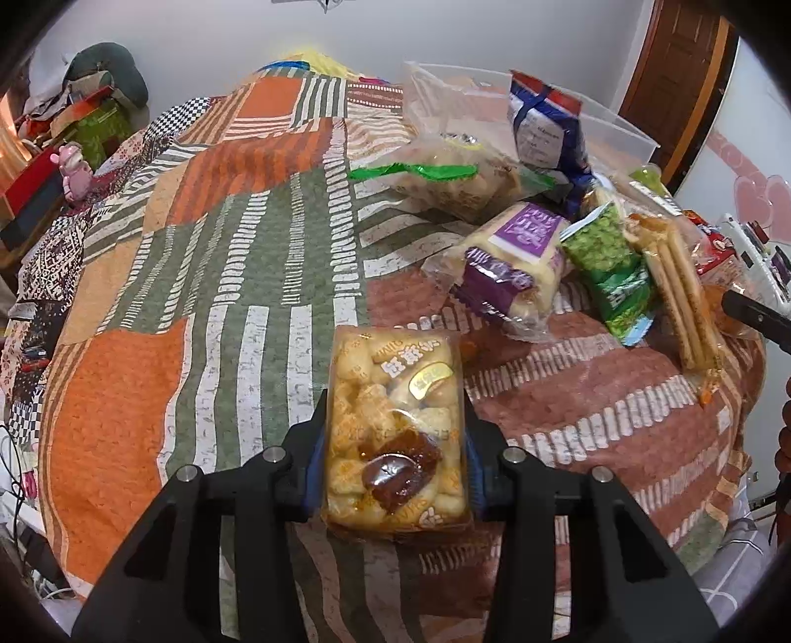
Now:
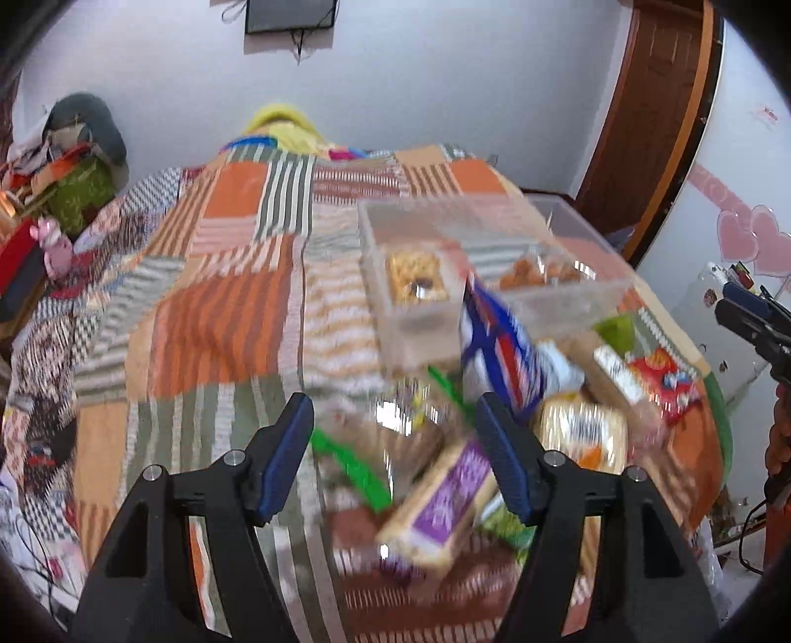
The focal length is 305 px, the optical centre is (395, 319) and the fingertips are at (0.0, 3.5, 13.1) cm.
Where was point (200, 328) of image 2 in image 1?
[238, 155]
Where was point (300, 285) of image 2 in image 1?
[342, 133]
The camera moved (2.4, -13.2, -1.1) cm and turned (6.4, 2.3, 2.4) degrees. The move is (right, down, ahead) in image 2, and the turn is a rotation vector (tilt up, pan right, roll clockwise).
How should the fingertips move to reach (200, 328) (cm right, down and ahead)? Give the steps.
In image 1: (238, 155)
Lens distortion: too large to triangulate
Estimated depth: about 25.3 cm
Right of the camera: about -19.1 cm
Down from the camera: about 0.9 cm
From the fingertips = (right, down, depth) - fingertips = (-19.1, 0.9, 25.3) - (0.0, 3.5, 13.1) = (-19.1, -2.6, 12.2) cm
Is that point where the fingertips would close? no
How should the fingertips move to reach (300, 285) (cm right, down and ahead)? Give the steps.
In image 1: (342, 133)
Lens distortion: too large to triangulate
Estimated depth: about 31.6 cm
Right of the camera: about -10.2 cm
Down from the camera: about -3.7 cm
From the fingertips = (right, down, depth) - fingertips = (-10.2, -3.7, 31.6) - (0.0, 3.5, 13.1) = (-10.2, -7.2, 18.5) cm
Is that point where the fingertips would close? no
